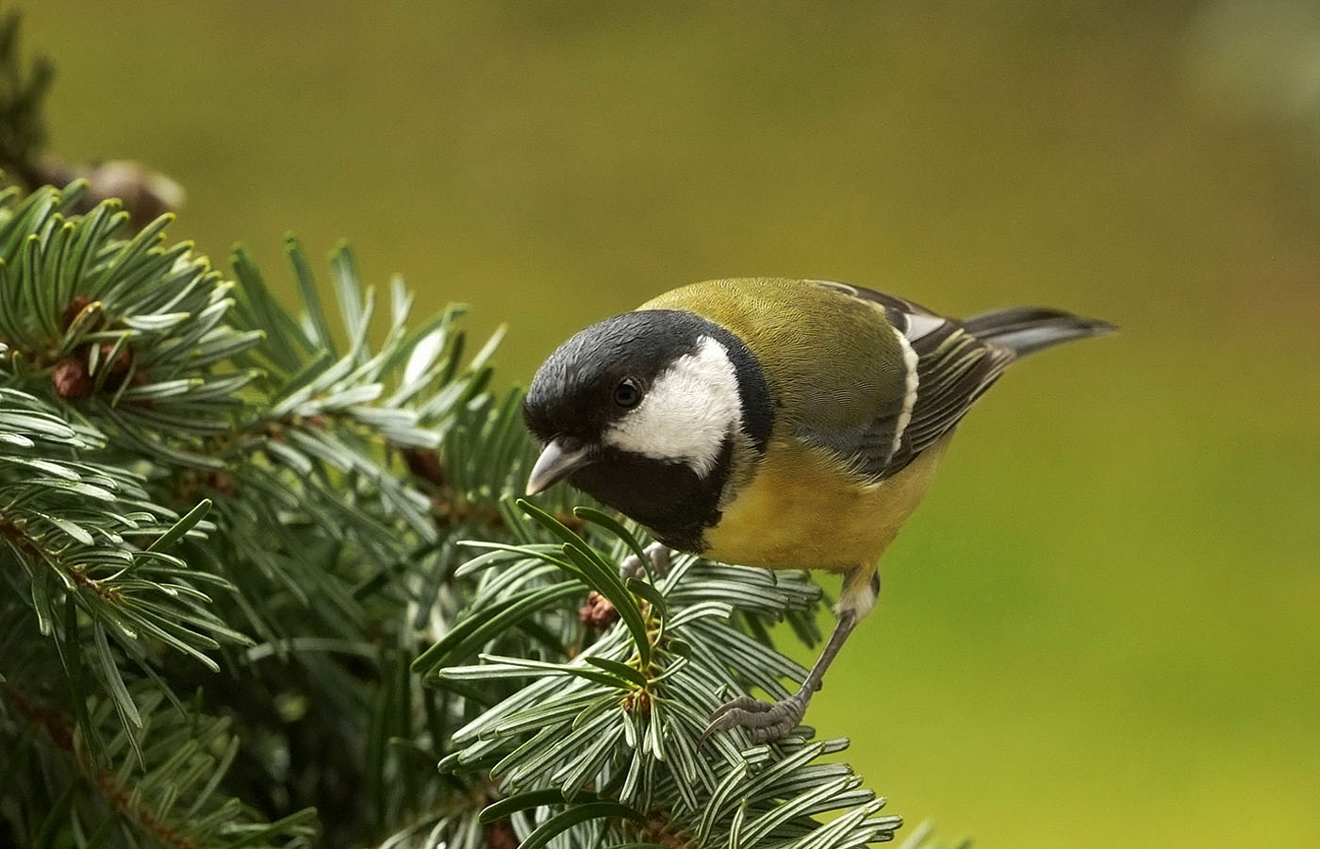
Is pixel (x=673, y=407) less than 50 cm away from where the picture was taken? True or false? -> true
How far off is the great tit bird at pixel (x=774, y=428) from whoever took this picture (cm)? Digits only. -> 38.8
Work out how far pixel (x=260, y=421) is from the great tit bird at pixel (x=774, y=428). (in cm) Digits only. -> 10.2
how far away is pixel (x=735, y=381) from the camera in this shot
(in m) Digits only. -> 0.382
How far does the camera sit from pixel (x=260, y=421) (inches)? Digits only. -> 13.5
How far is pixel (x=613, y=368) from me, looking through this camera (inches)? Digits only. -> 13.7
